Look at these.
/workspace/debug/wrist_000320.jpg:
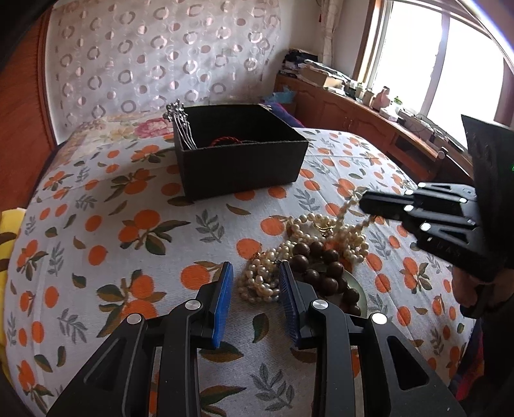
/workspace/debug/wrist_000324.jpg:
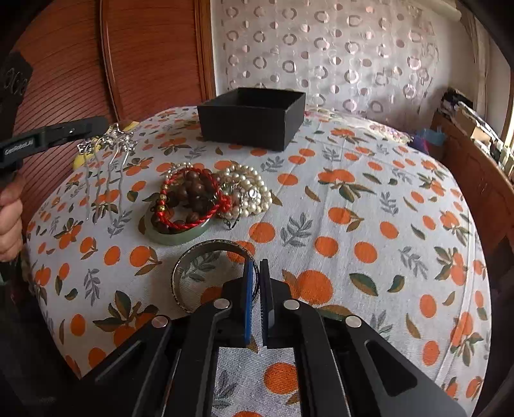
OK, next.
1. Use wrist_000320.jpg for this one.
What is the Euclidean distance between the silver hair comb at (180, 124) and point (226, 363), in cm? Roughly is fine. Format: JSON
{"value_cm": 22}
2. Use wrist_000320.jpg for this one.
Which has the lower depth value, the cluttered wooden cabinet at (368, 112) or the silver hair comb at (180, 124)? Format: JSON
{"value": "silver hair comb"}
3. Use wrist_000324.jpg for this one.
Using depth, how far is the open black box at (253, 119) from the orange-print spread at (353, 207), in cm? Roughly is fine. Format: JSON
{"value_cm": 15}
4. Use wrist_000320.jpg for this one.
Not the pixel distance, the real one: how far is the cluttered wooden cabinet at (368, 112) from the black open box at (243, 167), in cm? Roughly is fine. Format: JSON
{"value_cm": 141}
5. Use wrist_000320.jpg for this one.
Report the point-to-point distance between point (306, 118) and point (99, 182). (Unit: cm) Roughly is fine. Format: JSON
{"value_cm": 188}
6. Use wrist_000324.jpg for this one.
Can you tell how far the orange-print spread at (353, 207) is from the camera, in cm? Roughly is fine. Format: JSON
{"value_cm": 17}
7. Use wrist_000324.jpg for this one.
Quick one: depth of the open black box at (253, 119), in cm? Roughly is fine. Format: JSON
{"value_cm": 22}
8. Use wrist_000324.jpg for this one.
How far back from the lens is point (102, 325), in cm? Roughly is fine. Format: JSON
{"value_cm": 10}
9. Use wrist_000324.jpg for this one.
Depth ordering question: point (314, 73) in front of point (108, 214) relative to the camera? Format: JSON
{"value": false}
